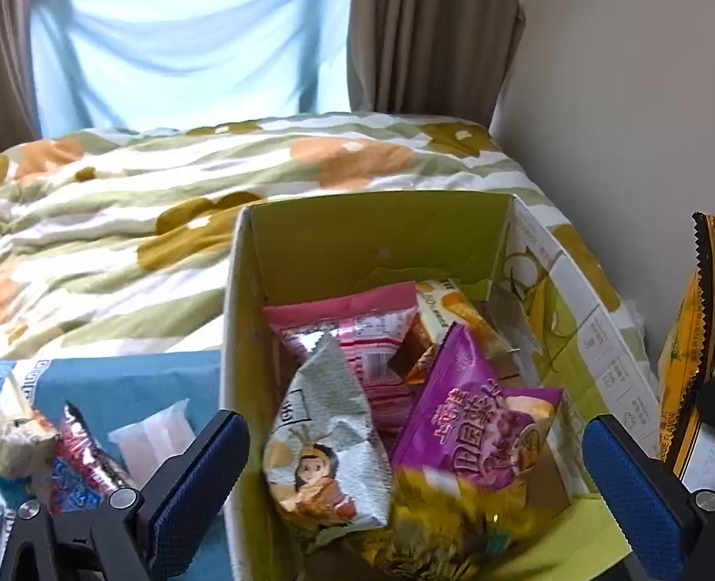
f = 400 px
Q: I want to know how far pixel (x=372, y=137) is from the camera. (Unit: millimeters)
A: ~1050 mm.
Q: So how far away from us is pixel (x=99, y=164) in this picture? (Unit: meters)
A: ~0.879 m.
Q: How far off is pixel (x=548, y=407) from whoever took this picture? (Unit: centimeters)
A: ~23.4 cm.
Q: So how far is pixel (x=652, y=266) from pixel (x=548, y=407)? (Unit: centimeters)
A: ~66.3 cm.
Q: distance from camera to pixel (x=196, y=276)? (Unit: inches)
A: ~25.8 in.
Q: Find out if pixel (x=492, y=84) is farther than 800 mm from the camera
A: Yep.
